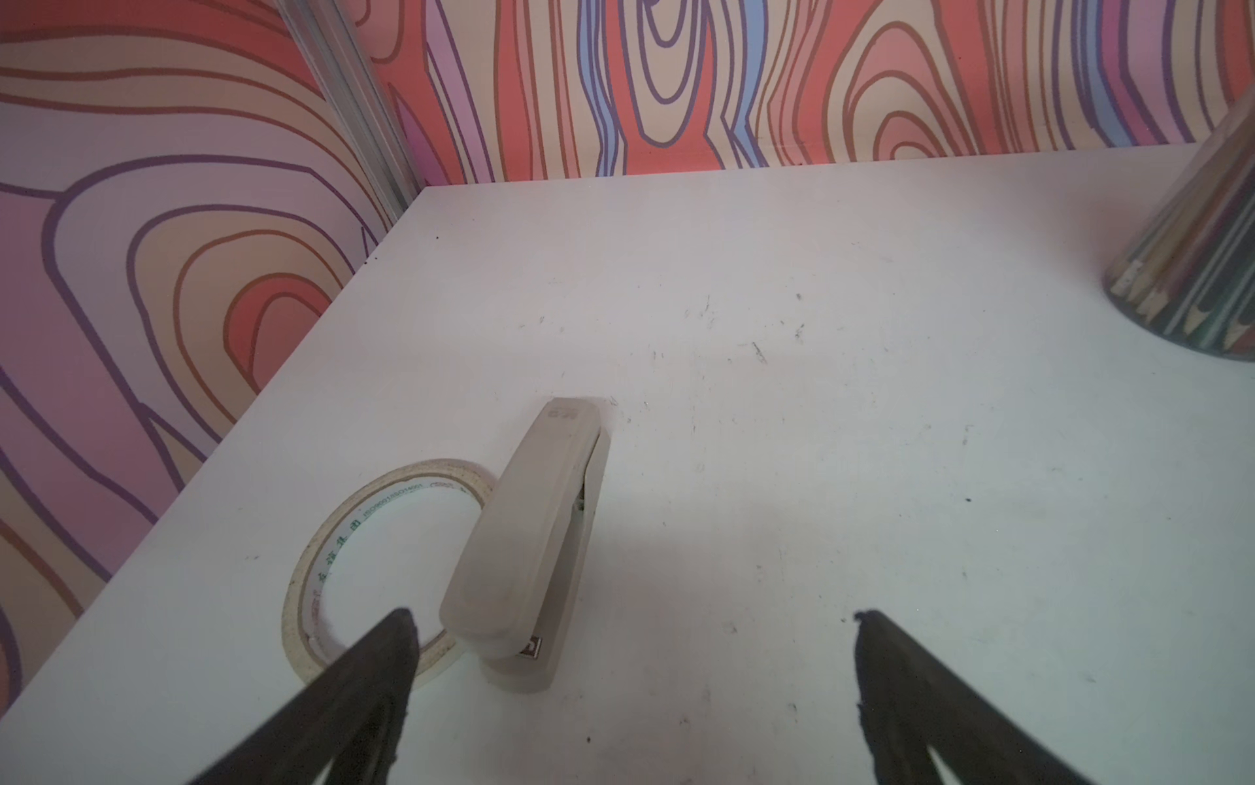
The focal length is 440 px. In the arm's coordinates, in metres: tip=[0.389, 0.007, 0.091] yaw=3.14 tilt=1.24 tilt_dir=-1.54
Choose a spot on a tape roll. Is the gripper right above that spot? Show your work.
Tape roll: pixel (380, 558)
Spot straight below the gripper: (651, 711)
Offset right in the image ≈ -0.120 m
Offset up in the image ≈ 0.056 m
Image right, in the arm's axes = (cos(yaw), sin(yaw)) = (cos(3.14), sin(3.14)) = (-1.000, 0.002)
Image up, in the arm's axes = (-sin(yaw), cos(yaw)) = (-0.002, -1.000)
Move = offset right × image right + offset up × image up = -0.120 × (-1.000, 0.002) + 0.056 × (-0.002, -1.000) = (0.120, -0.056) m
Target = tip + move = (0.389, 0.007) + (0.120, -0.056) = (0.509, -0.049) m
Distance to move = √(0.120² + (-0.056)²) = 0.132 m
Lined up (within 0.02 m)? 0.132 ≥ 0.02, so no
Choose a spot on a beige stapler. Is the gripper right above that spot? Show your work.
Beige stapler: pixel (531, 531)
Spot straight below the gripper: (651, 711)
Offset right in the image ≈ -0.041 m
Offset up in the image ≈ 0.046 m
Image right, in the arm's axes = (cos(yaw), sin(yaw)) = (cos(3.14), sin(3.14)) = (-1.000, 0.002)
Image up, in the arm's axes = (-sin(yaw), cos(yaw)) = (-0.002, -1.000)
Move = offset right × image right + offset up × image up = -0.041 × (-1.000, 0.002) + 0.046 × (-0.002, -1.000) = (0.041, -0.046) m
Target = tip + move = (0.389, 0.007) + (0.041, -0.046) = (0.430, -0.039) m
Distance to move = √(0.041² + (-0.046)²) = 0.062 m
Lined up (within 0.02 m)? 0.062 ≥ 0.02, so no
